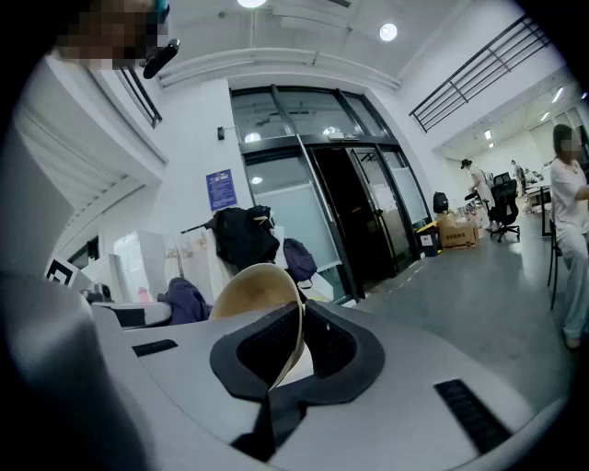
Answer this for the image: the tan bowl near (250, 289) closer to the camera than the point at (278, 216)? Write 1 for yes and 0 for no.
1
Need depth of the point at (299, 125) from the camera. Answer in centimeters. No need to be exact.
approximately 222 centimeters
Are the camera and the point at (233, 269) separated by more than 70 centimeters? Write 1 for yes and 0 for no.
1
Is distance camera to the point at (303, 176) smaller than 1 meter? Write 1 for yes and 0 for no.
0
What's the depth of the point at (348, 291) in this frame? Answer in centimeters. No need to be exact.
approximately 196 centimeters
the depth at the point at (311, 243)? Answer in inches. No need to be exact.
approximately 75 inches
